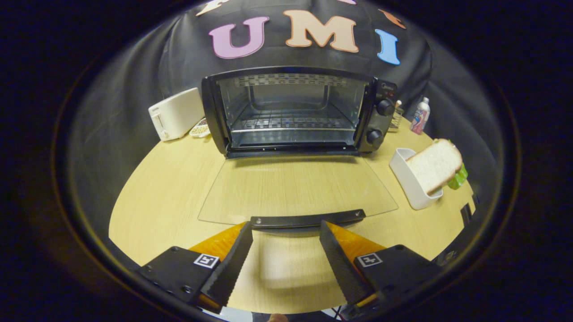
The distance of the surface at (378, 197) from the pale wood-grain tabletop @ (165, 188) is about 44.9 centimeters.
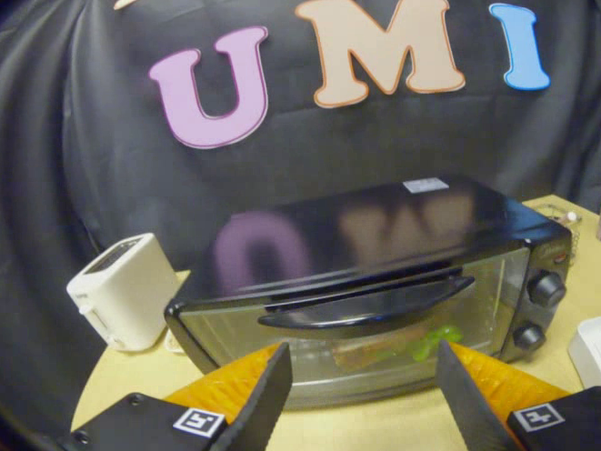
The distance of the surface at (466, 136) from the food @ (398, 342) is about 59.5 centimeters.
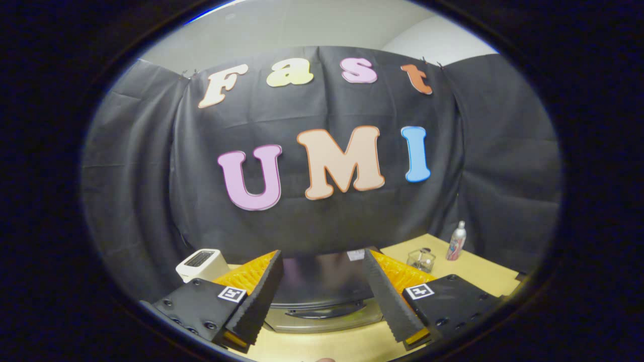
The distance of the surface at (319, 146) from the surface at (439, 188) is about 67.5 centimeters.
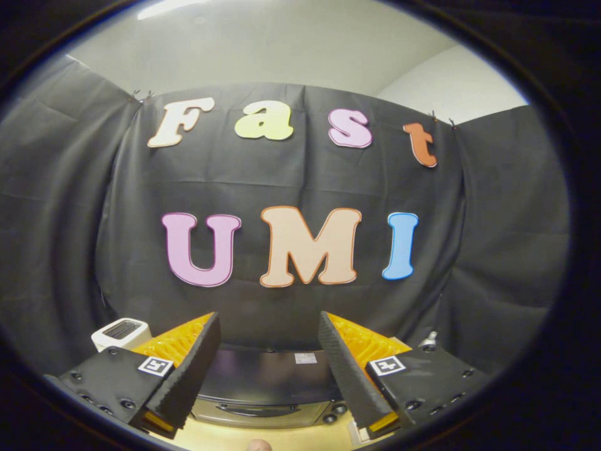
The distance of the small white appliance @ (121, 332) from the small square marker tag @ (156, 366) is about 63.5 centimeters.
